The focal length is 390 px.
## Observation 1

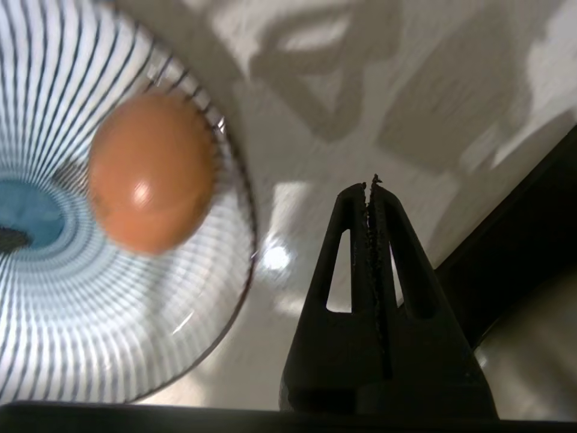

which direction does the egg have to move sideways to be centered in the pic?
right
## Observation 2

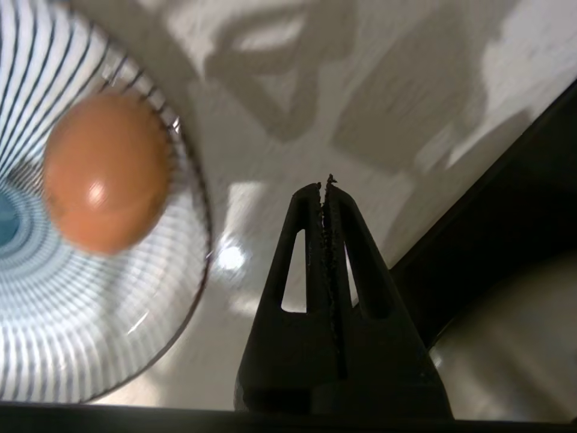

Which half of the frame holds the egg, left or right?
left
